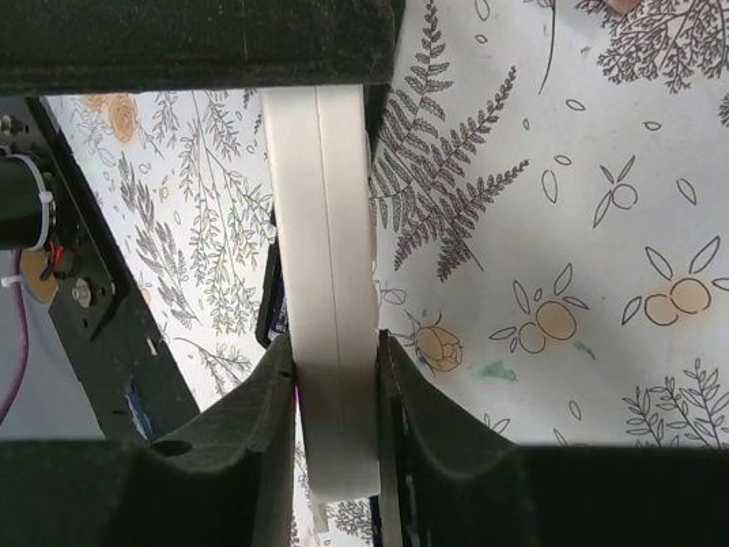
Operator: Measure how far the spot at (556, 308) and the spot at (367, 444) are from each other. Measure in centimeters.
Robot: 7.4cm
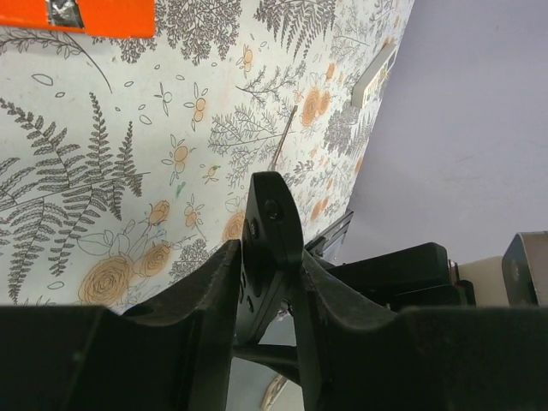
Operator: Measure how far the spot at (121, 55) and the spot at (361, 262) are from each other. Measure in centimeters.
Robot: 17.5cm
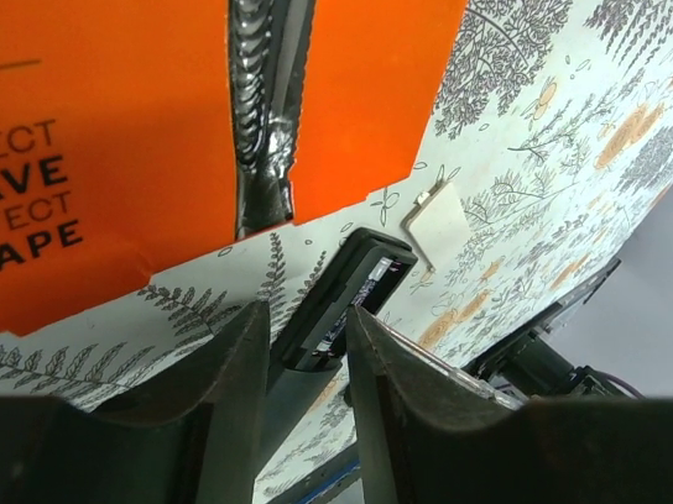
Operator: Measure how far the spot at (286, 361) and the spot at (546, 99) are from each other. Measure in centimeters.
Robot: 14.6cm
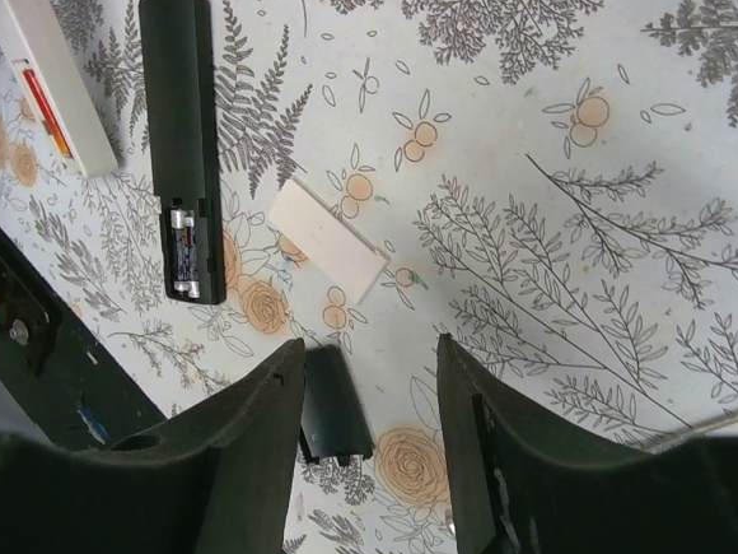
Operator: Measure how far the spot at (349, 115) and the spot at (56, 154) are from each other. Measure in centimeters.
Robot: 21.6cm
